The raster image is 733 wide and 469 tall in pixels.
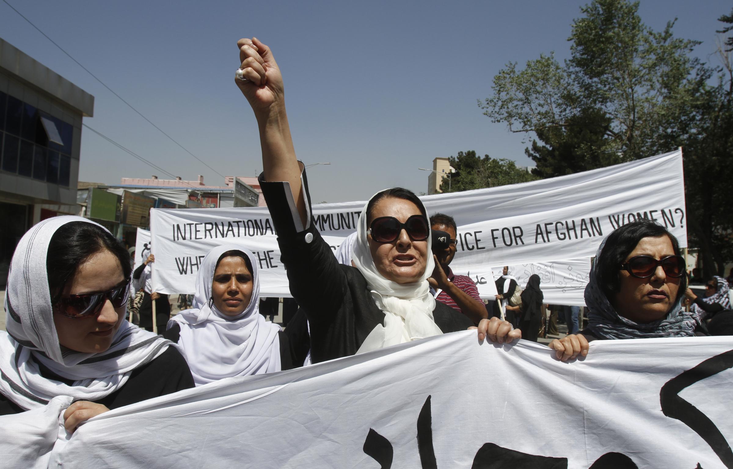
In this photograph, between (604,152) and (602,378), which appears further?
(604,152)

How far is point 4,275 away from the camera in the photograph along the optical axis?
684 inches

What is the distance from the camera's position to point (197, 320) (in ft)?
9.46

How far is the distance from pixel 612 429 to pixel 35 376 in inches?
72.1

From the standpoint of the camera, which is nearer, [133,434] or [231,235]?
[133,434]

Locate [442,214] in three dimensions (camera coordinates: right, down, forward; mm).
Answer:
(582, -155, 3746)

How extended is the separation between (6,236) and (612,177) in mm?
19907

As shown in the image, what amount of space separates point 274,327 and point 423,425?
1.51 m

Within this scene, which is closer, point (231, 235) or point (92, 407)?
point (92, 407)

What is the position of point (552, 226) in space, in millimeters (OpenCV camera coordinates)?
(2056, -91, 5379)

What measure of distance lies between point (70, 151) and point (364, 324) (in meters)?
23.0

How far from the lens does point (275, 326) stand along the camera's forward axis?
3010mm

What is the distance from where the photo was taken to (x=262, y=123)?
4.69 ft

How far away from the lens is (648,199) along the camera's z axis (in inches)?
204

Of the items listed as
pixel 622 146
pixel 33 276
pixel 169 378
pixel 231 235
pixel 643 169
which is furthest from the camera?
pixel 622 146

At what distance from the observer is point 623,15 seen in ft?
52.2

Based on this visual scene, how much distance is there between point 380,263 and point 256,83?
2.41 ft

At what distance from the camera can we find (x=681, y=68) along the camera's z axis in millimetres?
15906

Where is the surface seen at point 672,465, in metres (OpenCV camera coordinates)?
(1.01, 0.76, 1.60)

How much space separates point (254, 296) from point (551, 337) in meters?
10.3

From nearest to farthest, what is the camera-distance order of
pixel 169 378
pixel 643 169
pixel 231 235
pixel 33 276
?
pixel 33 276, pixel 169 378, pixel 643 169, pixel 231 235

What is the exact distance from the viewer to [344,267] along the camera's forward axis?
175cm

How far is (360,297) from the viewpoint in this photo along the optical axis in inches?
66.1
